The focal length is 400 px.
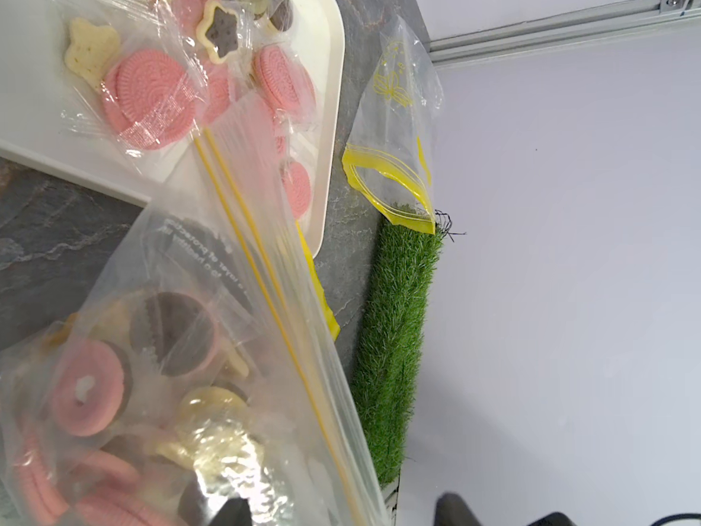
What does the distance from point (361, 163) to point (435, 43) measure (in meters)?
0.441

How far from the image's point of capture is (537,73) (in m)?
0.722

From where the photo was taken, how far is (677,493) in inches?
22.55

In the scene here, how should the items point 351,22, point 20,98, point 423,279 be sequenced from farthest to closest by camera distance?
point 423,279, point 351,22, point 20,98

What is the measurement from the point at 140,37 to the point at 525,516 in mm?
764

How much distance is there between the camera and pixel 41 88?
178 millimetres

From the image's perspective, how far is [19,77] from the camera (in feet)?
0.559

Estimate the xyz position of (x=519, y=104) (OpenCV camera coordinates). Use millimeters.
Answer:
(292, -255, 726)

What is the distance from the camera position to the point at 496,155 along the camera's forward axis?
28.75 inches

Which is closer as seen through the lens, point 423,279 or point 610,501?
point 423,279

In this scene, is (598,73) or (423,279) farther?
(598,73)

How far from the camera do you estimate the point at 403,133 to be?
0.479m

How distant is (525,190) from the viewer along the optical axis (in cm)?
70.4

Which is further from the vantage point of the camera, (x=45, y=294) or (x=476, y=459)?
(x=476, y=459)

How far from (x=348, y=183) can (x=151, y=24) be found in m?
0.277

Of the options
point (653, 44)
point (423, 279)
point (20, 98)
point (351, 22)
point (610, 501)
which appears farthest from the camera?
point (653, 44)

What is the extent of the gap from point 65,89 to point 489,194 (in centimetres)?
65.9

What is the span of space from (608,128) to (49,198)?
753 mm

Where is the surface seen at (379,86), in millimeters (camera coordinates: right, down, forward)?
(33, -195, 493)

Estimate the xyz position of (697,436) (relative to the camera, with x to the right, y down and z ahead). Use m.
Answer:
(0.493, 0.232, 0.574)

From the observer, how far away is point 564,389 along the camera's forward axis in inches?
25.32

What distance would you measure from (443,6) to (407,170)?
0.379m

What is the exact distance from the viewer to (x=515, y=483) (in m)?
0.651
